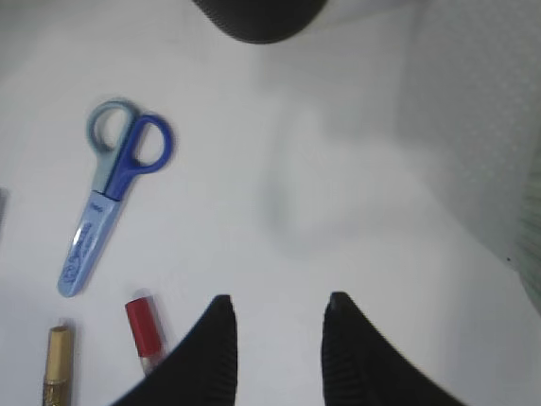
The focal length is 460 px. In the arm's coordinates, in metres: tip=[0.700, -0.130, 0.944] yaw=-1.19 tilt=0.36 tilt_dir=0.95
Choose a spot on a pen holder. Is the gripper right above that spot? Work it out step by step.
Pen holder: pixel (260, 14)
Going straight down, the gripper lands at: (321, 223)
Offset right in the picture ≈ -0.029 m
Offset up in the picture ≈ 0.106 m
Picture right, in the arm's axes = (cos(yaw), sin(yaw)) = (cos(-1.19), sin(-1.19)) = (0.372, -0.928)
Picture up, in the arm's axes = (-sin(yaw), cos(yaw)) = (0.928, 0.372)
Move = offset right · picture right + offset up · picture up = -0.029 · (0.372, -0.928) + 0.106 · (0.928, 0.372) = (0.088, 0.066) m
Goal = tip + move = (0.700, -0.130) + (0.088, 0.066) = (0.788, -0.064) m
Length of the move = √(0.088² + 0.066²) = 0.110 m
Lined up (within 0.02 m)? 0.110 ≥ 0.02, so no
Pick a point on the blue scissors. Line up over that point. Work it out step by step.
Blue scissors: pixel (118, 189)
Going straight down, the gripper lands at: (321, 223)
Offset right in the picture ≈ -0.122 m
Offset up in the picture ≈ 0.018 m
Picture right, in the arm's axes = (cos(yaw), sin(yaw)) = (cos(-1.19), sin(-1.19)) = (0.372, -0.928)
Picture up, in the arm's axes = (-sin(yaw), cos(yaw)) = (0.928, 0.372)
Move = offset right · picture right + offset up · picture up = -0.122 · (0.372, -0.928) + 0.018 · (0.928, 0.372) = (-0.029, 0.120) m
Goal = tip + move = (0.700, -0.130) + (-0.029, 0.120) = (0.671, -0.010) m
Length of the move = √((-0.029)² + 0.120²) = 0.123 m
Lined up before the move (within 0.02 m)? 0.123 ≥ 0.02, so no
